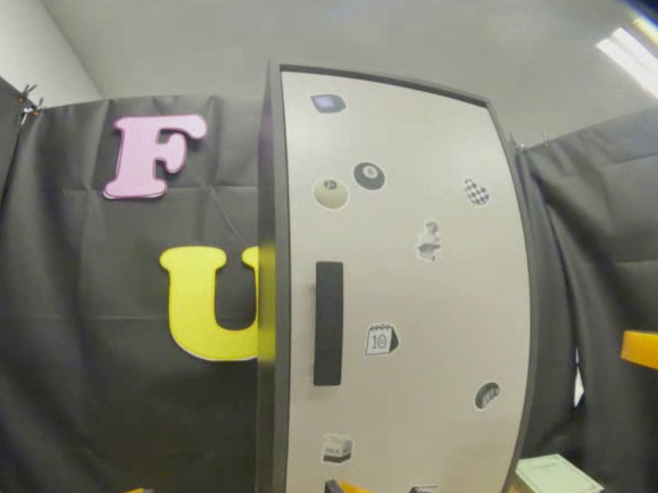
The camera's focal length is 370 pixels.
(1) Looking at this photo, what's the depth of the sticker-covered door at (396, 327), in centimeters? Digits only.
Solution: 41.9
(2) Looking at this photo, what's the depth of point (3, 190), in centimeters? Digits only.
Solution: 68.5
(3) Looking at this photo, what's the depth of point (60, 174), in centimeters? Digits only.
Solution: 75.1
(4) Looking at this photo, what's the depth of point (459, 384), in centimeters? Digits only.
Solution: 43.0
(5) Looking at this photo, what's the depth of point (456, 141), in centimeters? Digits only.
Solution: 52.0
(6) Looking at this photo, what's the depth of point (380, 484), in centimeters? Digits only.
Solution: 37.1
